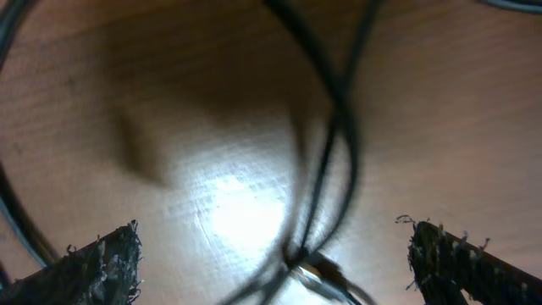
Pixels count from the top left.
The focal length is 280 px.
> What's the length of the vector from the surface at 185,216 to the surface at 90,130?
~0.057 metres
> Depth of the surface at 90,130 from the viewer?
~0.117 metres
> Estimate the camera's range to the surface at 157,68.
~0.112 metres
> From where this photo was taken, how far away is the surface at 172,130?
~0.120 metres
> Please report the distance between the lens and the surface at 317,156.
~0.128 metres
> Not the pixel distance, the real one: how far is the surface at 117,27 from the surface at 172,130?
~0.045 metres
